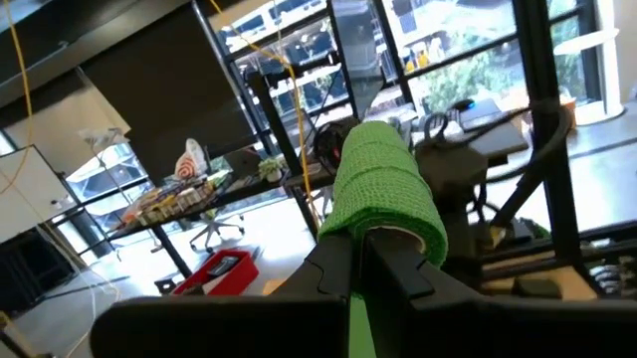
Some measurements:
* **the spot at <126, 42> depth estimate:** 3416 mm
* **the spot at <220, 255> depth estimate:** 2937 mm
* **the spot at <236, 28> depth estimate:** 3329 mm
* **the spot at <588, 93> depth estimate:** 2964 mm
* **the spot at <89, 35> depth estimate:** 3365 mm
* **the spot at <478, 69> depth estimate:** 3042 mm
